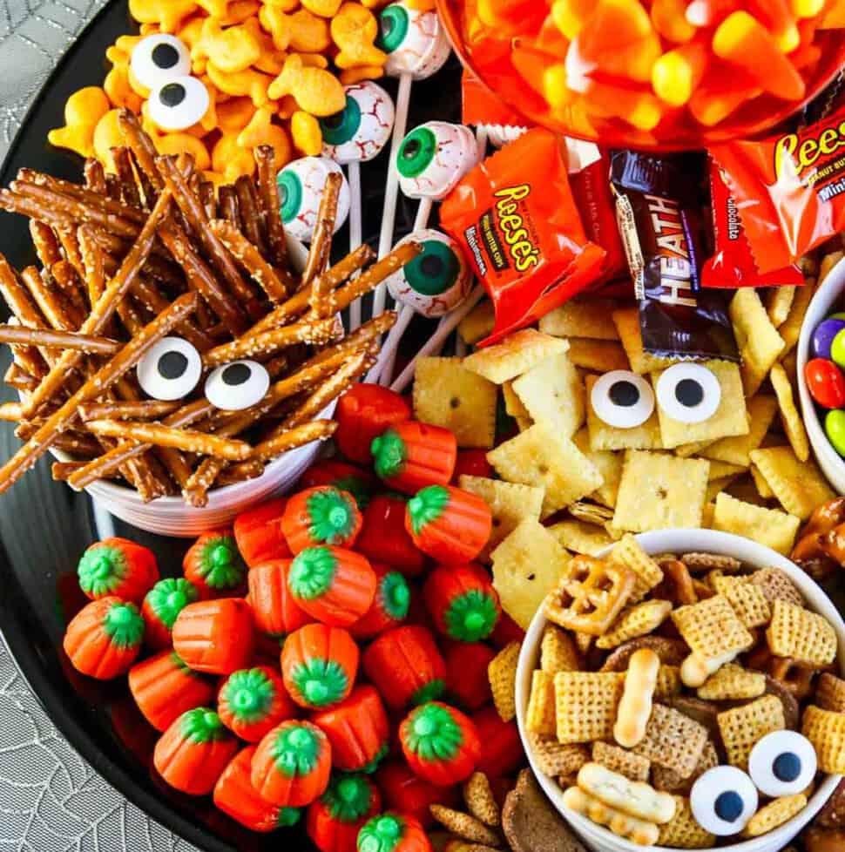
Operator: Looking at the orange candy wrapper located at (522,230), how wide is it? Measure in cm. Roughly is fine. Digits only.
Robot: 4
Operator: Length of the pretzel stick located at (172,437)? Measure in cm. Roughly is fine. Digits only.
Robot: 4
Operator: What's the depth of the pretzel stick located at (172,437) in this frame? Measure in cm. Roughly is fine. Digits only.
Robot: 50
